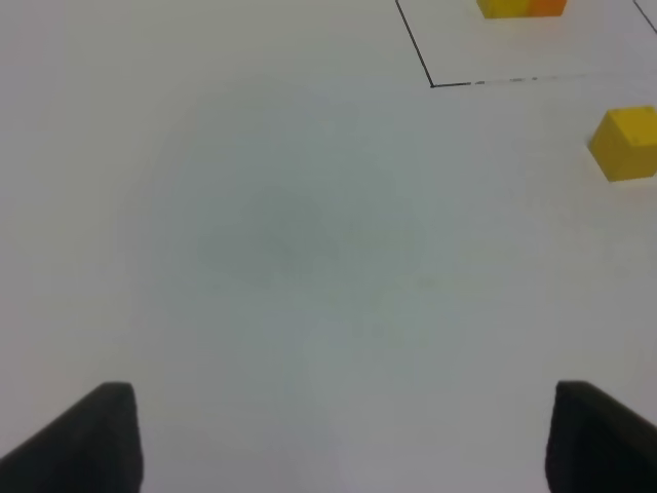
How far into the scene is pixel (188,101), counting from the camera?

About 490 mm.

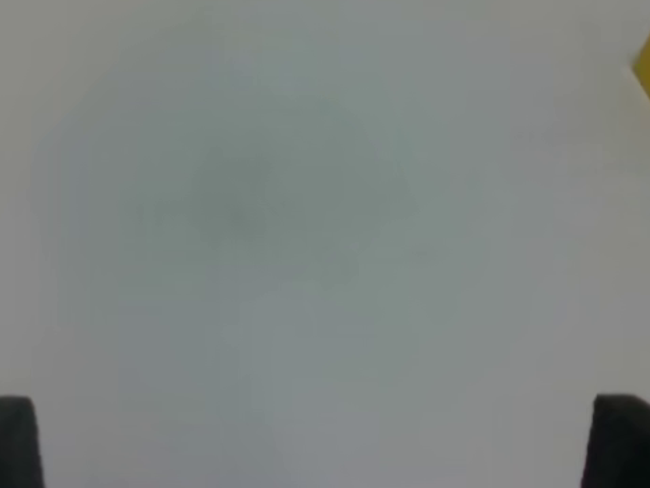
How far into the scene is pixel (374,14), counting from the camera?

About 489 mm.

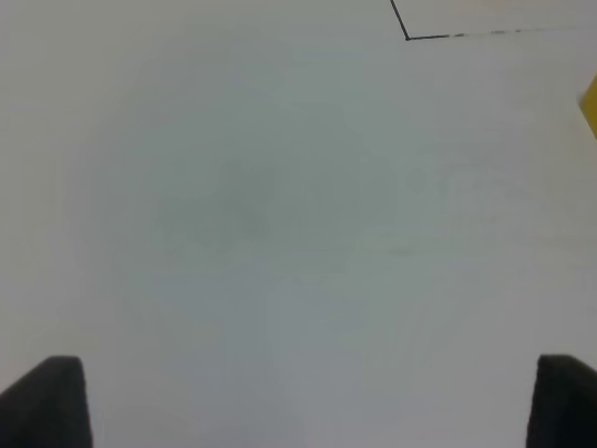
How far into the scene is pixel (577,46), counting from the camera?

About 505 mm.

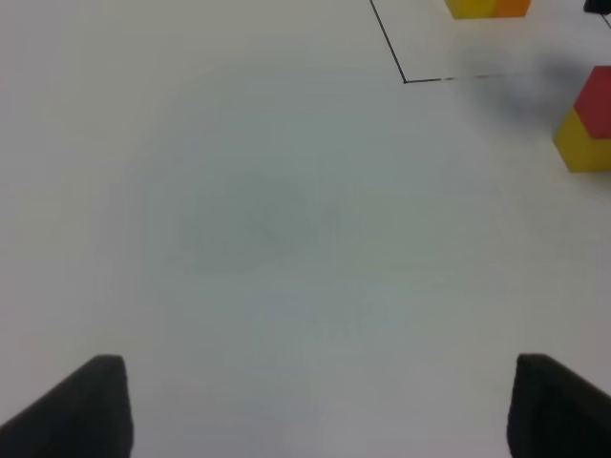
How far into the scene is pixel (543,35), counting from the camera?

About 550 mm.

